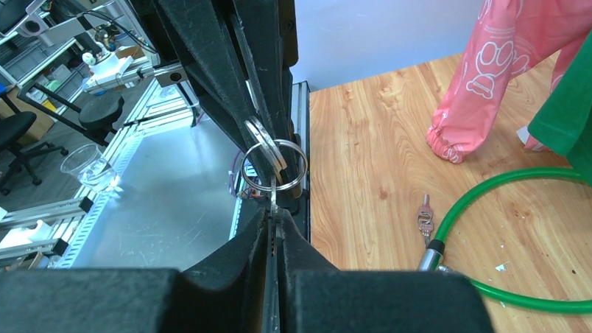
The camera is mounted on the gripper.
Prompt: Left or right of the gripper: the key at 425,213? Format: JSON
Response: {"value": "right"}

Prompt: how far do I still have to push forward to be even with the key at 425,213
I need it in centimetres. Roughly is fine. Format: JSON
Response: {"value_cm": 16}

